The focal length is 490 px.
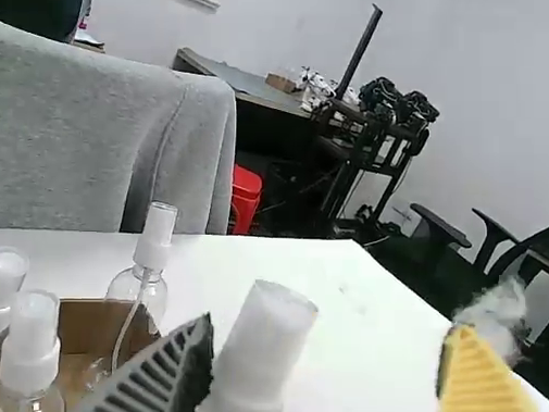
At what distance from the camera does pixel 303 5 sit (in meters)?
2.53

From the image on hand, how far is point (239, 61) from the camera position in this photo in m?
2.48

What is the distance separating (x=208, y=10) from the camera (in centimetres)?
229.6

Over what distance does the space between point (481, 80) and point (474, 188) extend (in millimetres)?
519

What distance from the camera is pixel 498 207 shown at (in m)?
2.31

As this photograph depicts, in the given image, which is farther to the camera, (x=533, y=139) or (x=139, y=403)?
(x=533, y=139)

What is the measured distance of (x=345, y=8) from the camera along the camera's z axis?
2642 mm

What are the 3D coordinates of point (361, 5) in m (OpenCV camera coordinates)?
(0.462, -1.065, 2.686)

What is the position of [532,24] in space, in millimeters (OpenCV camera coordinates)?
(1143, -805, 2257)

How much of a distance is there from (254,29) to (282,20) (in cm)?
15.6

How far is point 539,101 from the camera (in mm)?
2203

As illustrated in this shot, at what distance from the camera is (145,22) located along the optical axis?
7.146 feet

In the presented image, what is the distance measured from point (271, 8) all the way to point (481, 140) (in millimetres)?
1199

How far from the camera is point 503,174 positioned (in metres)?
2.30

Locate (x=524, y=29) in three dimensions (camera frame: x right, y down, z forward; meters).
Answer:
(1.124, -0.791, 2.287)

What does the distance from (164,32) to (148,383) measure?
2348 millimetres

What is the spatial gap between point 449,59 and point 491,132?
46.8cm

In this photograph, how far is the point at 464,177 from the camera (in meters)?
2.46

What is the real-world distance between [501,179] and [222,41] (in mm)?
1462
